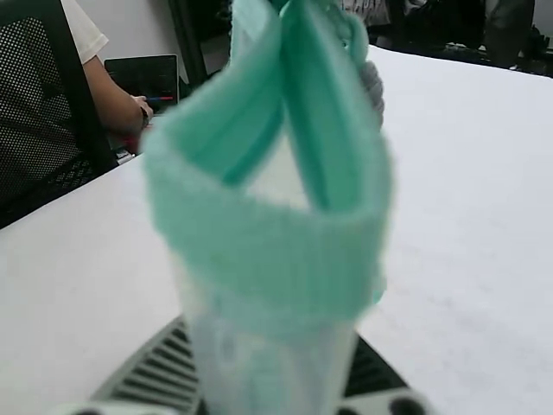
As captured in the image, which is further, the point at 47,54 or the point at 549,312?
the point at 47,54

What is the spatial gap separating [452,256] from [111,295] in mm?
268

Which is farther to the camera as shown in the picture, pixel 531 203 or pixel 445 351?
pixel 531 203

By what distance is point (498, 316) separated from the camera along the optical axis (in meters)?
0.261

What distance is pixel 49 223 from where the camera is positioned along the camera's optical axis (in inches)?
15.48

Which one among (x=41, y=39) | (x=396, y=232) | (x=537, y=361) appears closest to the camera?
(x=537, y=361)

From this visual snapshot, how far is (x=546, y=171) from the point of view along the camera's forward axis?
14.60 inches

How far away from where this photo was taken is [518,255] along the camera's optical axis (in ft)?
0.983

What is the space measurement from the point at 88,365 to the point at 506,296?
29.0cm

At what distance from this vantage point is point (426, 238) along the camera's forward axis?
0.323 m

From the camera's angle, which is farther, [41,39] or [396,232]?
[41,39]

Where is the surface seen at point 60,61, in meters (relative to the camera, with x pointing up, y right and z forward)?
(0.188, -0.276, 0.498)

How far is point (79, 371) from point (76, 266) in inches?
4.10

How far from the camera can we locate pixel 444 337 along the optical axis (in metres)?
0.253

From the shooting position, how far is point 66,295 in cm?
31.4

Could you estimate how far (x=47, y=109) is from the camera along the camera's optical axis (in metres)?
0.518

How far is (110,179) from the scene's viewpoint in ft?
1.425

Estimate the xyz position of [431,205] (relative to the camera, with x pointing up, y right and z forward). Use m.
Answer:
(0.004, 0.139, 0.350)

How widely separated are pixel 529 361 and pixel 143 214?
1.067ft

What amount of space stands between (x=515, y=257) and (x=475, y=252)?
1.11 inches

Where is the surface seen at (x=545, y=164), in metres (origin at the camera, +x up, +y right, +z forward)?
(0.044, 0.261, 0.379)

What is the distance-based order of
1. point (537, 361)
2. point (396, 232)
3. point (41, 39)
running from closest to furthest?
point (537, 361) < point (396, 232) < point (41, 39)

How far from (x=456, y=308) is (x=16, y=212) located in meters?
0.566
